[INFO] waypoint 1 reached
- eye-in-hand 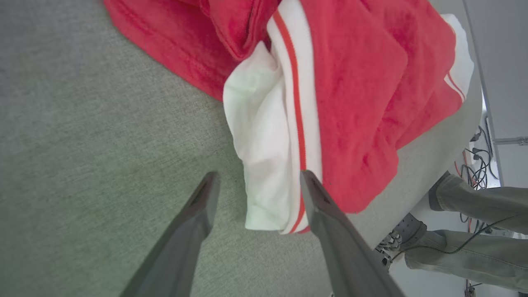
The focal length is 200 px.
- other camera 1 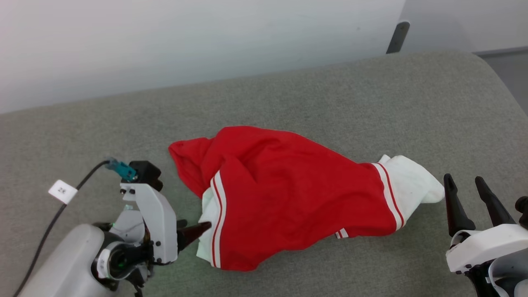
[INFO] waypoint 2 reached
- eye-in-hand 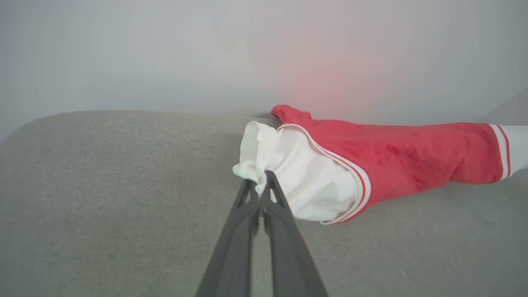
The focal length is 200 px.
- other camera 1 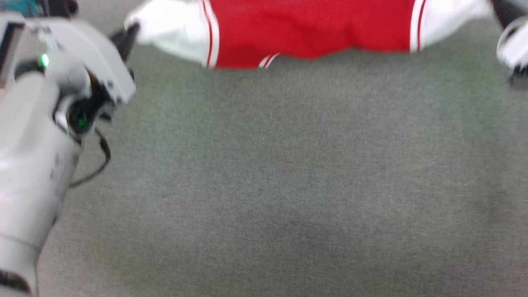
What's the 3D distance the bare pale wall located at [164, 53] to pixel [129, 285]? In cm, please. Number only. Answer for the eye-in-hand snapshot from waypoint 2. 32.4
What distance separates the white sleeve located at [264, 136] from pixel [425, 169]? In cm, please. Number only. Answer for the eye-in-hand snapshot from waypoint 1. 27.1
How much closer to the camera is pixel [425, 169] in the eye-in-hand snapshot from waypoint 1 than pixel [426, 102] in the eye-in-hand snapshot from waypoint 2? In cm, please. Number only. 16.6
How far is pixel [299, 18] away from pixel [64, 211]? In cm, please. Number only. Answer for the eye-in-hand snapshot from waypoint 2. 36.8
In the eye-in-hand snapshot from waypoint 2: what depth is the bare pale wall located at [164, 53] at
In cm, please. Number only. 33.9
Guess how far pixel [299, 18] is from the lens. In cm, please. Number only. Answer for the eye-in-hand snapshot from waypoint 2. 29.3
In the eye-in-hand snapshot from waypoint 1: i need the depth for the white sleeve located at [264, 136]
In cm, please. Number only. 12.2
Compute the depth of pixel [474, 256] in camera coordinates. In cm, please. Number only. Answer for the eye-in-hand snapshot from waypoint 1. 54.4
